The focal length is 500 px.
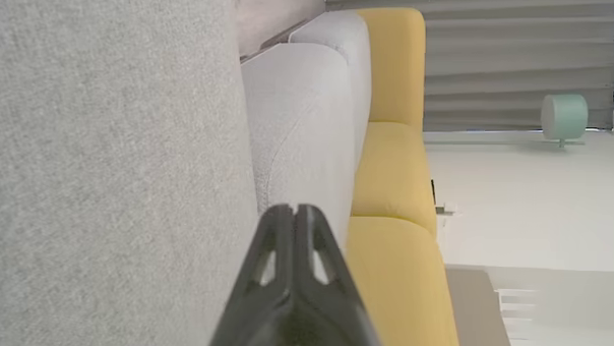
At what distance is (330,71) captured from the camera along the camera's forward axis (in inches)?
50.72

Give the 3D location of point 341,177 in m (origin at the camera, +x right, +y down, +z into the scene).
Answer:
(0.078, 0.011, 1.170)

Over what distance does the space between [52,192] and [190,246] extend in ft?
0.358

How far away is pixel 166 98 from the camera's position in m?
0.234

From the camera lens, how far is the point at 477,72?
356.4 centimetres

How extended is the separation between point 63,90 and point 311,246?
116 millimetres

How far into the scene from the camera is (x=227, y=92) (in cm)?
33.1

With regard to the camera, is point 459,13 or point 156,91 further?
point 459,13

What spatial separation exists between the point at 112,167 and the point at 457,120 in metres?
3.737

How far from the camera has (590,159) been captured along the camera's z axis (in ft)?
10.213

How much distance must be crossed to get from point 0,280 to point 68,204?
3.5 centimetres

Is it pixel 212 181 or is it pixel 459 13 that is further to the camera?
pixel 459 13

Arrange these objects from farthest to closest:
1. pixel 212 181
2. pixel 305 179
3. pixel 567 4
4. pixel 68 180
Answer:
1. pixel 567 4
2. pixel 305 179
3. pixel 212 181
4. pixel 68 180

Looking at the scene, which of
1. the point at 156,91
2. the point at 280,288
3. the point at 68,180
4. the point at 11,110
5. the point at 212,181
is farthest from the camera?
the point at 212,181

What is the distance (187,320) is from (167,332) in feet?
0.077

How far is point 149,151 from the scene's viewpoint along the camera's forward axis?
0.217 m

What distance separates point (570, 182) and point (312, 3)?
1785 millimetres

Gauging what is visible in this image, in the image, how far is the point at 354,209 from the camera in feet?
6.067

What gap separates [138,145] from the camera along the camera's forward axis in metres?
0.208

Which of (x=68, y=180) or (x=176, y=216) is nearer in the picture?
(x=68, y=180)

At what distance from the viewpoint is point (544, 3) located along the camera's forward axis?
334.1 centimetres

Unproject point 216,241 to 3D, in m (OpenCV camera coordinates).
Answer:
(-0.055, 0.041, 0.296)

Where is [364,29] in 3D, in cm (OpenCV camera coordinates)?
(28.3, -71.7, 249.9)
